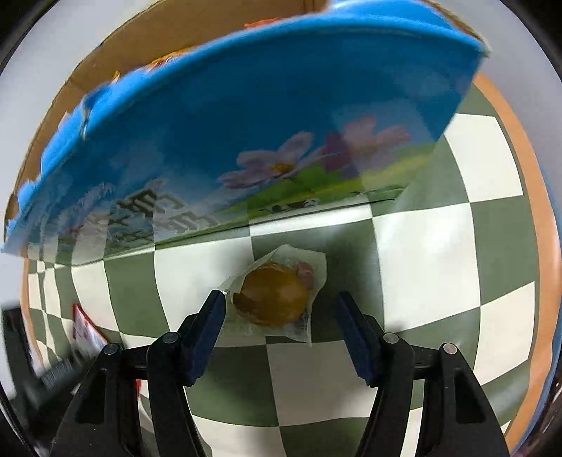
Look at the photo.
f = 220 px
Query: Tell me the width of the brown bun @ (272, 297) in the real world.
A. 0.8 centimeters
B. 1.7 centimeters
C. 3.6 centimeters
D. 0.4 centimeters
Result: C. 3.6 centimeters
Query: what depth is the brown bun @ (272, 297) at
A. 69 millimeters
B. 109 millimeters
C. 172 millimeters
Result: B. 109 millimeters
